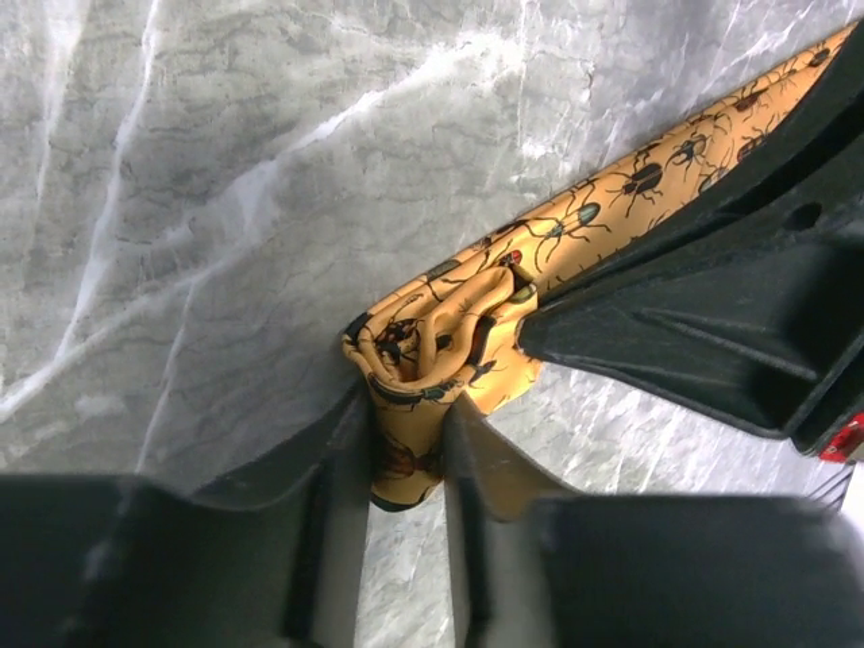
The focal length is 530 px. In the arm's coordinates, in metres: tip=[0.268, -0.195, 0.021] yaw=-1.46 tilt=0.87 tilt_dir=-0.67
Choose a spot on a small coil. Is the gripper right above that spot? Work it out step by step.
Small coil: pixel (439, 331)
Spot straight below the gripper: (385, 377)
Offset right in the image ≈ 0.009 m
Offset up in the image ≈ 0.016 m
Image right, in the arm's axes = (cos(yaw), sin(yaw)) = (cos(-1.46), sin(-1.46)) = (0.111, -0.994)
Image up, in the arm's axes = (-sin(yaw), cos(yaw)) = (0.994, 0.111)
Move = offset right × image right + offset up × image up = 0.009 × (0.111, -0.994) + 0.016 × (0.994, 0.111) = (0.017, -0.007) m
Target = tip + move = (0.268, -0.195) + (0.017, -0.007) = (0.285, -0.202) m
Distance to move = √(0.017² + (-0.007)²) = 0.018 m
Lined up (within 0.02 m)? 0.018 < 0.02, so yes
